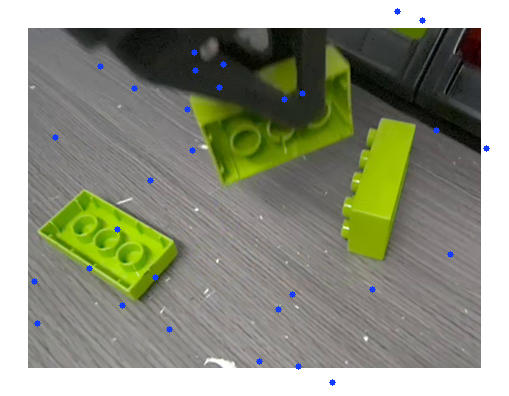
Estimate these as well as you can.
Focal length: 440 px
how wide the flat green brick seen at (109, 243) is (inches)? 1.3 inches.
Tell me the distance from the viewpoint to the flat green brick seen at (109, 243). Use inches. 8.8 inches.
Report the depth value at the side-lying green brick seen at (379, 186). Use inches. 8.2 inches.
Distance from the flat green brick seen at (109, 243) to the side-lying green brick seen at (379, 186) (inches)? 5.5 inches.
